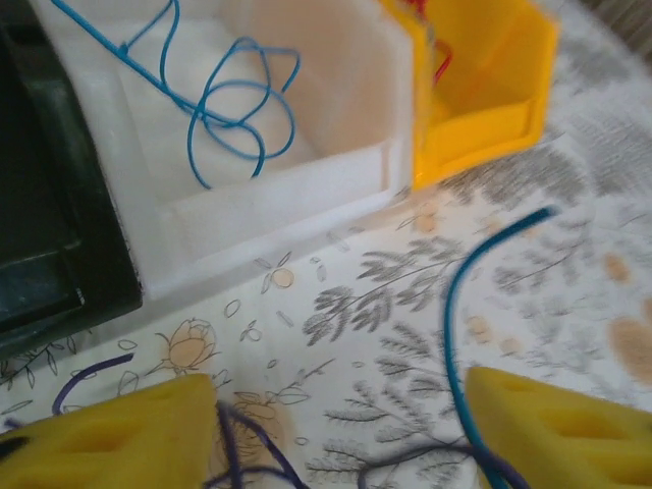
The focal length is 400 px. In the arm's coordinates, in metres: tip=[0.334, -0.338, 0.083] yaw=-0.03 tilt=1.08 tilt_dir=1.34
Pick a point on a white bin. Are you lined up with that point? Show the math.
White bin: at (336, 194)
Spot straight below the gripper: (278, 433)
Error right in the picture: about 0.010 m
Error up in the picture: about 0.082 m
Picture right, in the arm's axes = (cos(yaw), sin(yaw)) = (cos(-0.03), sin(-0.03)) = (1.000, -0.030)
Picture up, in the arm's axes = (-sin(yaw), cos(yaw)) = (0.030, 1.000)
Move = error right * picture right + error up * picture up = 0.010 * (1.000, -0.030) + 0.082 * (0.030, 1.000) = (0.012, 0.082) m
New position = tip + move = (0.334, -0.338) + (0.012, 0.082) = (0.346, -0.256) m
Length of the move = sqrt(0.012^2 + 0.082^2) = 0.083 m
Lined up (within 0.02 m)? 0.083 >= 0.02, so no
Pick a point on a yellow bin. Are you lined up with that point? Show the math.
Yellow bin: at (490, 93)
Spot straight below the gripper: (278, 433)
Error right in the picture: about 0.116 m
Error up in the picture: about 0.197 m
Picture right, in the arm's axes = (cos(yaw), sin(yaw)) = (cos(-0.03), sin(-0.03)) = (1.000, -0.030)
Picture up, in the arm's axes = (-sin(yaw), cos(yaw)) = (0.030, 1.000)
Move = error right * picture right + error up * picture up = 0.116 * (1.000, -0.030) + 0.197 * (0.030, 1.000) = (0.122, 0.194) m
New position = tip + move = (0.334, -0.338) + (0.122, 0.194) = (0.456, -0.144) m
Length of the move = sqrt(0.122^2 + 0.194^2) = 0.229 m
Lined up (within 0.02 m)? 0.229 >= 0.02, so no
